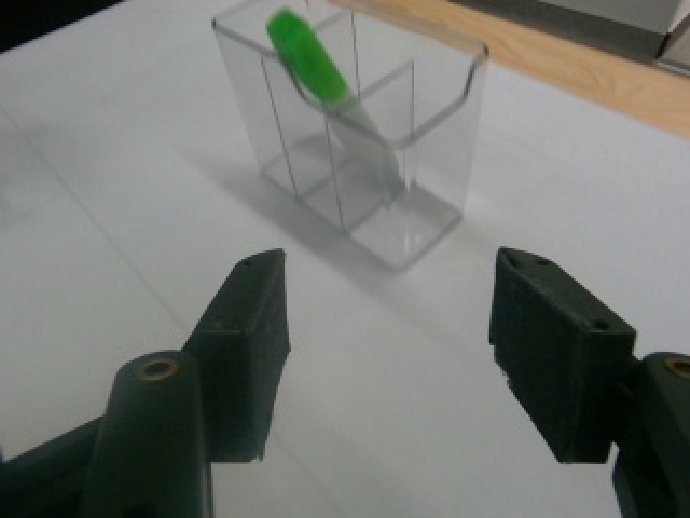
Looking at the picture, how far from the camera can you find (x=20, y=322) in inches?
10.10

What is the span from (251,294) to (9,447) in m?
0.206

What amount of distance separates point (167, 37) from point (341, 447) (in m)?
0.418

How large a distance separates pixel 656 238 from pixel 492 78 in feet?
0.565

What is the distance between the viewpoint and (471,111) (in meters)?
0.208

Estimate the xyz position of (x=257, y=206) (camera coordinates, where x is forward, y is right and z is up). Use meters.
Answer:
(0.294, -0.054, 0.033)

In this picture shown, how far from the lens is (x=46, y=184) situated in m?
0.330

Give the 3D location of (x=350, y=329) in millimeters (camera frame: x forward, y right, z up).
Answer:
(234, 3, -35)

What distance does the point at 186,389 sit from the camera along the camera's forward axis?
2.47 inches

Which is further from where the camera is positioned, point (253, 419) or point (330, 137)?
point (330, 137)

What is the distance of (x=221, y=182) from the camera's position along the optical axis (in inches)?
12.29

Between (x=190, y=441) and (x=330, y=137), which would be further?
(x=330, y=137)

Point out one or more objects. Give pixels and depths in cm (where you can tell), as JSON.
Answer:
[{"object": "organizer", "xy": [399, 203], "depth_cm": 20.7}, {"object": "tube", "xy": [324, 83]}]

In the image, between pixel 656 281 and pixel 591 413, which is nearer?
pixel 591 413

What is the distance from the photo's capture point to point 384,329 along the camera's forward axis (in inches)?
9.13

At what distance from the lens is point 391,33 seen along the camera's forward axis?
0.234 meters

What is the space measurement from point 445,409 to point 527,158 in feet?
0.571

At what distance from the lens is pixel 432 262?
10.01 inches
